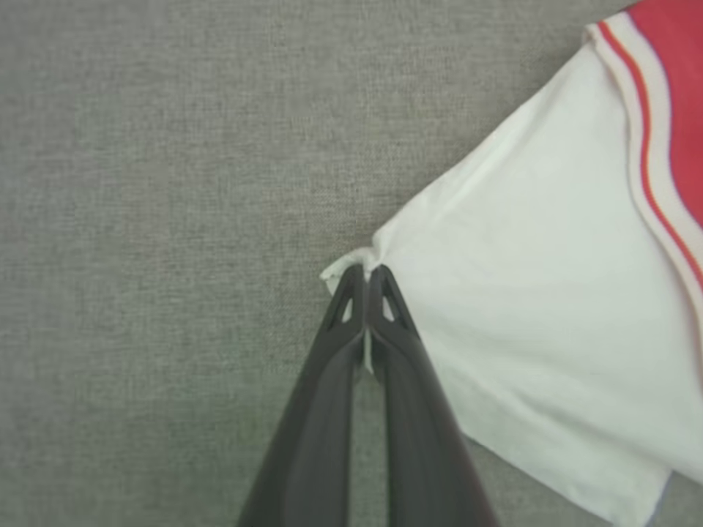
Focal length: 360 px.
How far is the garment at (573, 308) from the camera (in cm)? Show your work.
Actual span ≈ 15.6 cm
Edges: (573, 58), (573, 501)
Span in the image = 501 − 58 = 443 px
Depth = focal length × actual span / span in the image = 360 × 15.6 / 443 = 12.7 cm
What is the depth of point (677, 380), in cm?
11.8
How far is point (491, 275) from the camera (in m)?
0.120
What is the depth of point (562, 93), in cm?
12.7
